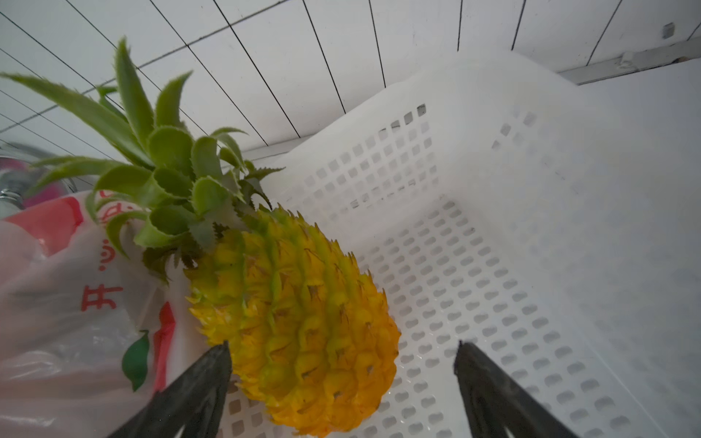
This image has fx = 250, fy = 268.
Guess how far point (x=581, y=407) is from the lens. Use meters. 0.151 meters.
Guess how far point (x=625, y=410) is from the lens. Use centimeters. 14.2 centimeters.
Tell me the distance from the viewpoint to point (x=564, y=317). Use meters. 0.163 meters.
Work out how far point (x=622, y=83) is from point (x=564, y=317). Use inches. 8.4 inches.
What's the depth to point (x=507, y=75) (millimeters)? 157 millimeters.
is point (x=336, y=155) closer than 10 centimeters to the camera No.
